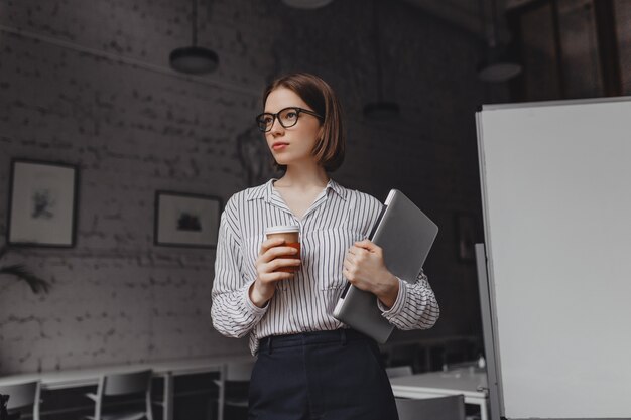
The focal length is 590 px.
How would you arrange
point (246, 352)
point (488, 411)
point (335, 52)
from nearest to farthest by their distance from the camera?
point (488, 411)
point (246, 352)
point (335, 52)

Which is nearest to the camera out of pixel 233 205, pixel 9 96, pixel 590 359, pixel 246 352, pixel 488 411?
pixel 233 205

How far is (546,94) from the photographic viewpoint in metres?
3.93

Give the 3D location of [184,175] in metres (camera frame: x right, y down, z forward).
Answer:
(-1.30, -0.34, 5.84)

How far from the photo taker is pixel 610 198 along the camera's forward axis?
2.04m

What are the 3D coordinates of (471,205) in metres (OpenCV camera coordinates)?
(2.40, -0.06, 9.07)

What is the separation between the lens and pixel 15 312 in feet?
15.4

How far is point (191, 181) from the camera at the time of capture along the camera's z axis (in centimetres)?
588

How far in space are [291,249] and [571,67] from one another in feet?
10.0

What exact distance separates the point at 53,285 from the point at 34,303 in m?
0.20

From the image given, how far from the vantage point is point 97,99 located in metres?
5.35

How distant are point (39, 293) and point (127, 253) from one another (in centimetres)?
83

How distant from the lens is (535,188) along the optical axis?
2.11m

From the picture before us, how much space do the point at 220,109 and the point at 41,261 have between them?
2.37 metres

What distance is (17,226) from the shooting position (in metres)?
4.76

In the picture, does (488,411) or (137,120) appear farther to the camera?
(137,120)

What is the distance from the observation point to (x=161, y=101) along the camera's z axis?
5781 millimetres

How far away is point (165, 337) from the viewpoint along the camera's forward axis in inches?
217

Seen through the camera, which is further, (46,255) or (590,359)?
(46,255)

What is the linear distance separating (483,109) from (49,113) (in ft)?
13.4

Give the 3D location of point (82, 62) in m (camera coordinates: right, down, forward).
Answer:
(-2.10, -1.32, 5.29)

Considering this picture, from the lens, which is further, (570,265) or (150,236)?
(150,236)

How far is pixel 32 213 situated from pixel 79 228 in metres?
0.40
